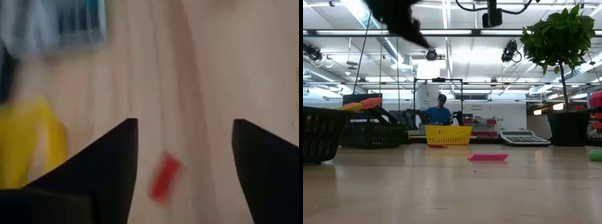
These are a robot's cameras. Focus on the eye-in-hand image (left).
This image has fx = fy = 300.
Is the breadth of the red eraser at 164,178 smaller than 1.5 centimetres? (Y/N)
N

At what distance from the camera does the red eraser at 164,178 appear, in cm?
33.4

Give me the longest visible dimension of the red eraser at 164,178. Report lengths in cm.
5.4

